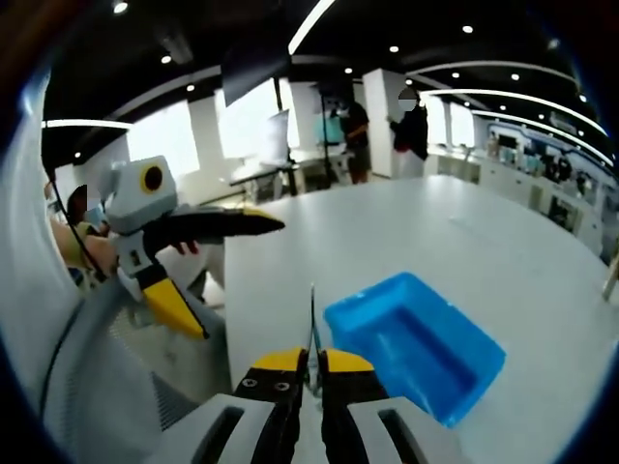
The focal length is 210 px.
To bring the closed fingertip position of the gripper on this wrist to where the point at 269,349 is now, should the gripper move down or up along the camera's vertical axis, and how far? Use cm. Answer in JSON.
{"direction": "down", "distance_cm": 6.2}

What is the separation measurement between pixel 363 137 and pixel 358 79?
2.51m

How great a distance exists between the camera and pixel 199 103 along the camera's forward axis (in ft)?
9.31

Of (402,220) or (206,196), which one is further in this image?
(206,196)

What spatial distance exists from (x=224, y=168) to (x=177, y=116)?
5.247 feet

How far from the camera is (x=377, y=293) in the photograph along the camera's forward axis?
227 millimetres

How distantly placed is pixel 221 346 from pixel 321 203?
1.737ft

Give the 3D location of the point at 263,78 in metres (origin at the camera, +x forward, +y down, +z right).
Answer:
(0.615, -0.695, -0.198)

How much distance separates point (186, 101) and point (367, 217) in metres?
4.37

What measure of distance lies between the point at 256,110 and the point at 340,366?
426.0cm

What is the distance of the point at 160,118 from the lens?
2.63 meters

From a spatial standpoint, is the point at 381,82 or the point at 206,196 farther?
the point at 206,196

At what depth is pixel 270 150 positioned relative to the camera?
35.41 inches

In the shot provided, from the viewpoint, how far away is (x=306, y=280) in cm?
33.3

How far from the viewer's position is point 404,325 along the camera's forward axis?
0.23 meters

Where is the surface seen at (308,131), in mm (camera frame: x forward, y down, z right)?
(3691, -2344, -76)

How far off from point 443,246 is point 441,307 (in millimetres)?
233

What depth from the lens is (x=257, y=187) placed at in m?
2.12

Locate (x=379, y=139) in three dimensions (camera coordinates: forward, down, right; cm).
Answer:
(335.4, -204.5, 128.0)

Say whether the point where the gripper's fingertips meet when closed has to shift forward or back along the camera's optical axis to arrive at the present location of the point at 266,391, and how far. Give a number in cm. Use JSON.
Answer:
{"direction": "back", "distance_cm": 6.6}

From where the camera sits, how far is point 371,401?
0.174ft

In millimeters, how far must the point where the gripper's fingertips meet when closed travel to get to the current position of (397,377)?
121

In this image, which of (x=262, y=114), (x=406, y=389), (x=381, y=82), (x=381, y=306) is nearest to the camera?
(x=406, y=389)

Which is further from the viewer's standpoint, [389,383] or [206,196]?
[206,196]

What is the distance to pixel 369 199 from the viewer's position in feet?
2.13

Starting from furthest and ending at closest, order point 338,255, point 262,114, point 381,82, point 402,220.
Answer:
1. point 262,114
2. point 381,82
3. point 402,220
4. point 338,255

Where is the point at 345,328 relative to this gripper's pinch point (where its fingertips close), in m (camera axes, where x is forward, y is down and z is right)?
(0.102, 0.033, 0.036)
